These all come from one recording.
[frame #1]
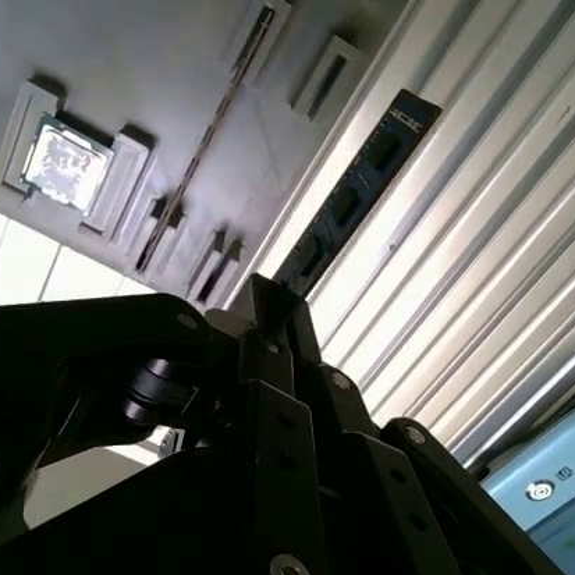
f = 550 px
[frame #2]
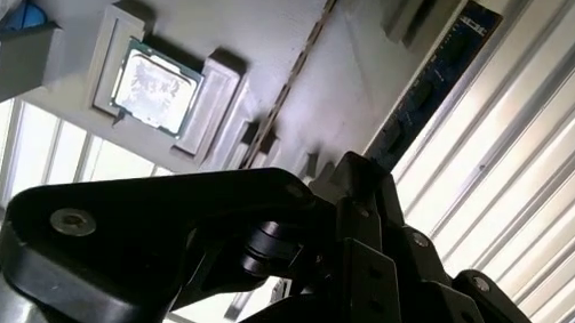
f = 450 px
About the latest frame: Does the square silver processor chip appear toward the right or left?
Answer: left
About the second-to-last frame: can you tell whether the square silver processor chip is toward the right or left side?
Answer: left
